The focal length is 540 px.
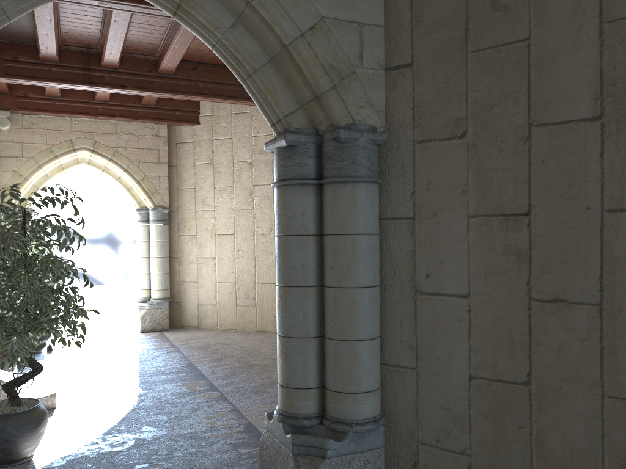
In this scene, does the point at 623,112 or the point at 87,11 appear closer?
the point at 623,112

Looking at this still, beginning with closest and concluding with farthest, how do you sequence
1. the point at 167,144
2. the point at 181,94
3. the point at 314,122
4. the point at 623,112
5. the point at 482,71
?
the point at 623,112, the point at 482,71, the point at 314,122, the point at 181,94, the point at 167,144

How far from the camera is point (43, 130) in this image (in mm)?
7046

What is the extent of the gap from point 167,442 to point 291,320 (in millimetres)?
1543

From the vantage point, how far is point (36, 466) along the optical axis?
121 inches

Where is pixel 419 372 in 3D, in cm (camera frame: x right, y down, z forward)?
(48, 51, 244)

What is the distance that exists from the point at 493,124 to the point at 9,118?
6.62 meters

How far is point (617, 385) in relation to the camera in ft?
6.42

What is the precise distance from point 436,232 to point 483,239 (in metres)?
0.21

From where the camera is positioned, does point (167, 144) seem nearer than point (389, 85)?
No

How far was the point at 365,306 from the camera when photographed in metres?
2.37

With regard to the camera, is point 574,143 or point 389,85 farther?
point 389,85

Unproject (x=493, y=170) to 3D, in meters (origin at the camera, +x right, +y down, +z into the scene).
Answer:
(0.73, -0.36, 2.20)

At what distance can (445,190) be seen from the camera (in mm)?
2331

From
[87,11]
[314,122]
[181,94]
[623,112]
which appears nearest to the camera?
[623,112]

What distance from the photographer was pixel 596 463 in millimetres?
2007

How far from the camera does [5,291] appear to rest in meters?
3.28

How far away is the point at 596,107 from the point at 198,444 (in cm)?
281

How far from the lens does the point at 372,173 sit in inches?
93.6

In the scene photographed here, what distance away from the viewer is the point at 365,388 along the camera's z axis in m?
2.38

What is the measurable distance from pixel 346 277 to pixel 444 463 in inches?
36.4

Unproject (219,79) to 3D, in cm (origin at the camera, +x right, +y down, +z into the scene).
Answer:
(-109, -211, 633)

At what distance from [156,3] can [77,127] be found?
561 cm
